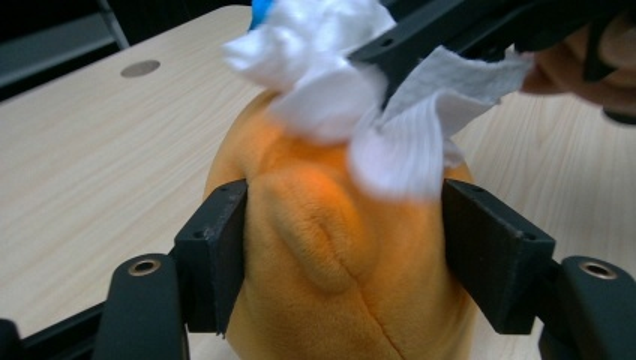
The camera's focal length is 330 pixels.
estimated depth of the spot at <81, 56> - 1.68 m
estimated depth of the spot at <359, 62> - 0.08 m
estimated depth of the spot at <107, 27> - 1.70 m
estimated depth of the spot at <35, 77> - 1.59 m
